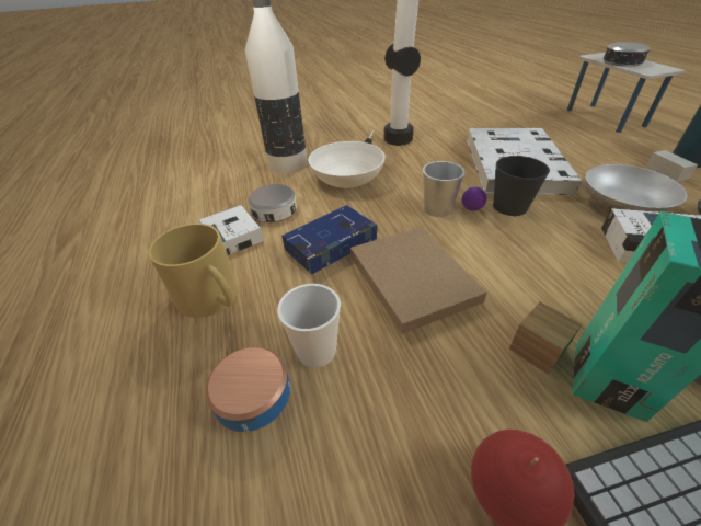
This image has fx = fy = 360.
the cup at 515,189 depth value = 597 millimeters
less depth (the spot at 679,152 vs the spot at 479,435) = the spot at 479,435
the mug at 196,274 to the bottle at 276,91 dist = 410 millimeters
the can at 248,389 z-depth = 370 millimeters
farther from lens, the bottle at 276,91 or the mug at 196,274 = the bottle
the spot at 393,98 z distance from camera = 820 millimeters
how much farther the spot at 468,441 is than the spot at 472,466 = 52 millimeters
depth to the spot at 443,135 = 910 millimeters
